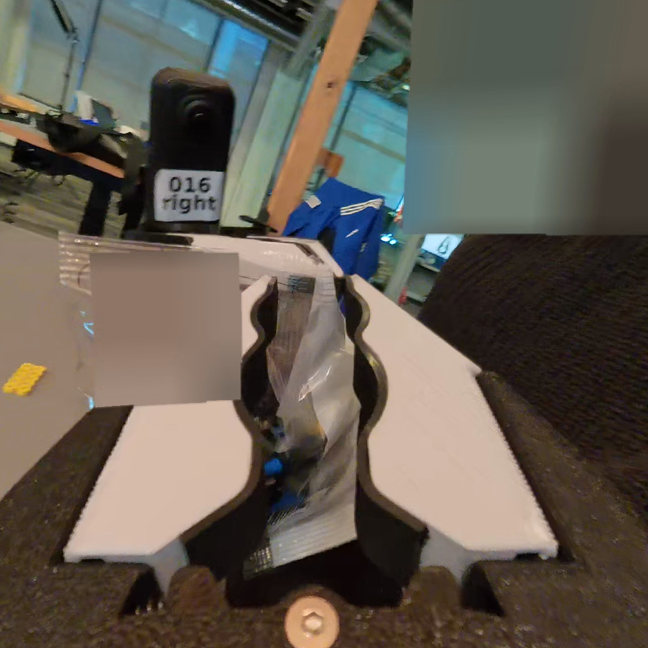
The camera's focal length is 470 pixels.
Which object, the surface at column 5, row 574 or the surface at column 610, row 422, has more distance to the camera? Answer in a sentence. In terms of distance to the camera, between the surface at column 5, row 574 and the surface at column 610, row 422 the larger belongs to the surface at column 610, row 422.
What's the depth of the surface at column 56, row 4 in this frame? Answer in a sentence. The distance from the camera to the surface at column 56, row 4 is 421.2 centimeters.
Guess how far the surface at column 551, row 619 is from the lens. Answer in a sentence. The surface at column 551, row 619 is at a depth of 5.6 centimeters.
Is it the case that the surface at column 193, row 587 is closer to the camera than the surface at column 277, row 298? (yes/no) yes
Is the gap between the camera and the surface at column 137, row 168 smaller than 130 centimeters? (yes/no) no
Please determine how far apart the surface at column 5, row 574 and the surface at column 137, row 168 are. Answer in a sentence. The vector from the surface at column 5, row 574 to the surface at column 137, row 168 has a length of 175.2 centimeters.
